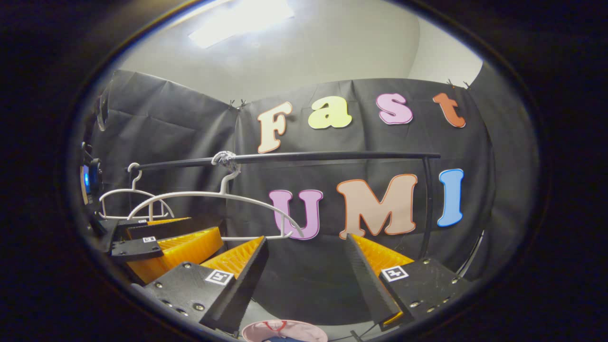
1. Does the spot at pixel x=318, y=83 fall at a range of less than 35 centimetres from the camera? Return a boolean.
false
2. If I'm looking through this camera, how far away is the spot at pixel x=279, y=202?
approx. 77.3 centimetres
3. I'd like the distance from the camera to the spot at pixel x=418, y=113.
approx. 59.0 centimetres
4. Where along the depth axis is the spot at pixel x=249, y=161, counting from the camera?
approx. 28.5 centimetres
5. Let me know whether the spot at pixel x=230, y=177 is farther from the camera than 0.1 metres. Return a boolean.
true
